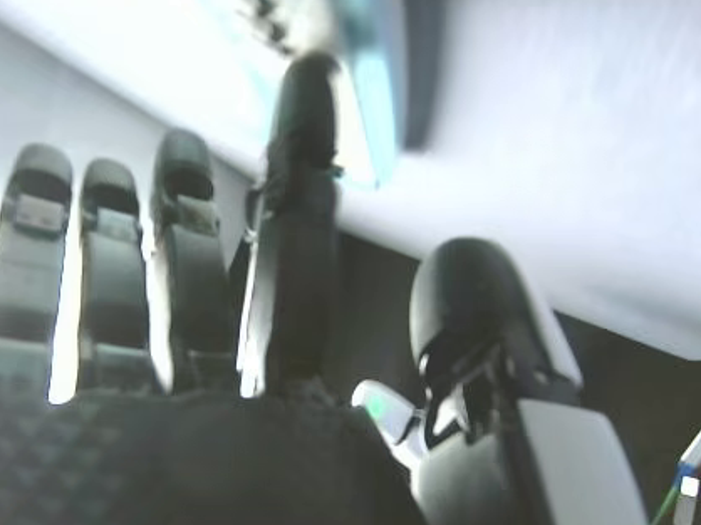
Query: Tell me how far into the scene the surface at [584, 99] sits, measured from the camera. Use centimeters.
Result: 17.2 cm
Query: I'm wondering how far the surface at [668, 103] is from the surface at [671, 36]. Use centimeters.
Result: 3.2 cm
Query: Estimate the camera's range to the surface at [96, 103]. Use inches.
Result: 21.4 in
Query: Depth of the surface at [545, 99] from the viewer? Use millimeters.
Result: 180 mm
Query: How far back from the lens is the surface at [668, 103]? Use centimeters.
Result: 15.7 cm
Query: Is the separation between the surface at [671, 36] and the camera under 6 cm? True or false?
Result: false
